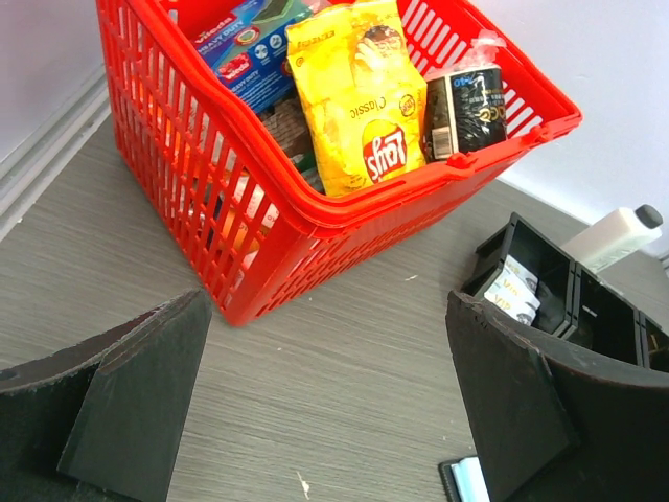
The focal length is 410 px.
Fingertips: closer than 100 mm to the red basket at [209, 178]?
No
